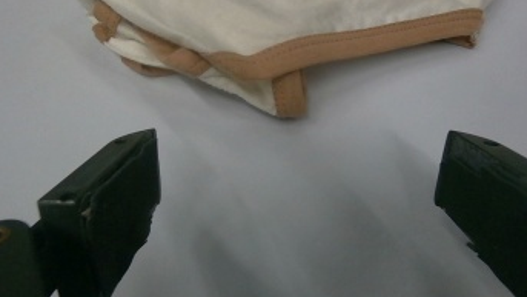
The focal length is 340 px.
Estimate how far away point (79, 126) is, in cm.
13.6
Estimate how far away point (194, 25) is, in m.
0.13
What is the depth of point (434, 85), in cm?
14.6
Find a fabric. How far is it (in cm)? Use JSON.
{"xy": [231, 16], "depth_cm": 13.2}
